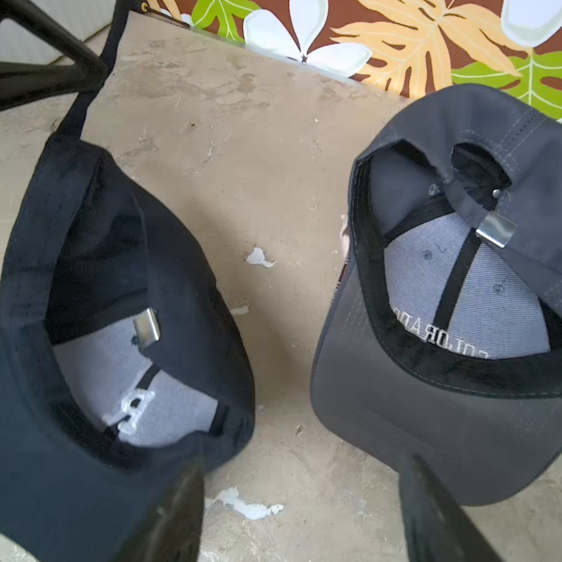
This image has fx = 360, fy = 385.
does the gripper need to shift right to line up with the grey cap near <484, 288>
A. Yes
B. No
A.
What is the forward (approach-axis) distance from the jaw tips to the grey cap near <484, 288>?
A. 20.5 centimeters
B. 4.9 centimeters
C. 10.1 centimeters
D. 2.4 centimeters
A.
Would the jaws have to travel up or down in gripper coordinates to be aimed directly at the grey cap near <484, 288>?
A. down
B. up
A.
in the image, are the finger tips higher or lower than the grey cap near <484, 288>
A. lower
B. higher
A.
